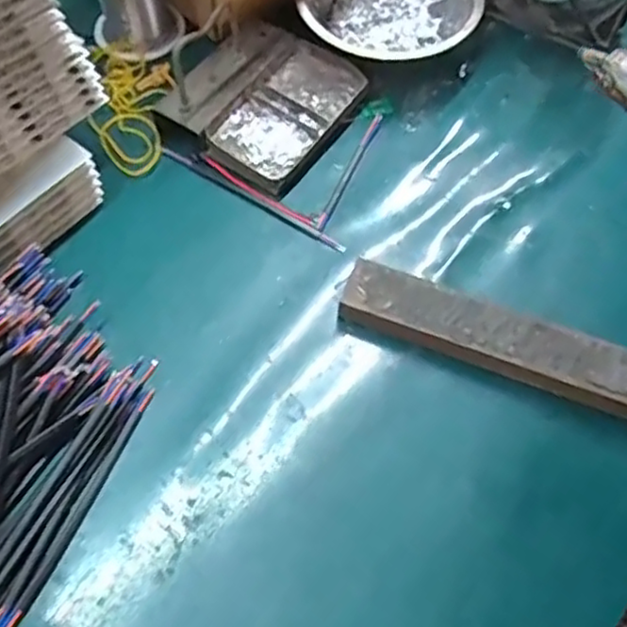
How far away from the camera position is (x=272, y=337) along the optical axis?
0.385m

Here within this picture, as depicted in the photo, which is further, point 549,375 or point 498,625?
point 549,375

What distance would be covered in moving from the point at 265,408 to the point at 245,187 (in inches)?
5.80

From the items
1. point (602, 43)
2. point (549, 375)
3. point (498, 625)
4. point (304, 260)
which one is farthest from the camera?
point (602, 43)

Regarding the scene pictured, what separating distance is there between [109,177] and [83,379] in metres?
0.142

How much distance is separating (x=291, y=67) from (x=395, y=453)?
0.276 metres

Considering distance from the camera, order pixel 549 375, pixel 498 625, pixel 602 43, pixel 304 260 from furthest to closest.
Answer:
1. pixel 602 43
2. pixel 304 260
3. pixel 549 375
4. pixel 498 625

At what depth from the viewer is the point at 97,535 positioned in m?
0.335

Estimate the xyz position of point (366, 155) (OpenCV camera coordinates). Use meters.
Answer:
(0.035, -0.104, 0.444)

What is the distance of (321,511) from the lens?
341 mm

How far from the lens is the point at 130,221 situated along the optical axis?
0.422 meters

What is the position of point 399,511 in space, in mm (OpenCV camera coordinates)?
(42, 98, 343)

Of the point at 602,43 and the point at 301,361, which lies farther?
the point at 602,43

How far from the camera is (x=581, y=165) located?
447 millimetres

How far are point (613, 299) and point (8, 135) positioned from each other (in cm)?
36.1

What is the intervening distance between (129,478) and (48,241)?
15.7cm

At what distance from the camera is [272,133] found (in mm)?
441

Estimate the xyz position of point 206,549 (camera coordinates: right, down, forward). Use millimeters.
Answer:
(-51, 112, 331)

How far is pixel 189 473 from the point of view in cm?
34.9

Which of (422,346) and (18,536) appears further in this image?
(422,346)

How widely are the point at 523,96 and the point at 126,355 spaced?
1.069 ft

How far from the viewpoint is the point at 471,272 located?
1.329ft

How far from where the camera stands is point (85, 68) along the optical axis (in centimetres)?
39.7
